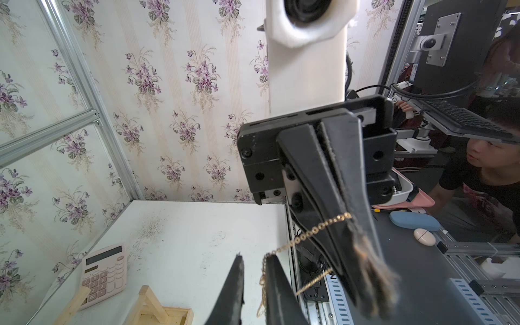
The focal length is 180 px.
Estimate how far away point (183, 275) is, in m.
0.570
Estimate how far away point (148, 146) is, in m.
0.779
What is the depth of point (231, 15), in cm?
55.0
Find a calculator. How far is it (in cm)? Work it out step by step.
Pixel: (103, 272)
Endpoints: (81, 276), (126, 276)
Apparent size = 126 - 81 = 45 px
Real size ≈ 13.3 cm
Depth = focal length * real size / apparent size = 180 * 13.3 / 45 = 53.2 cm
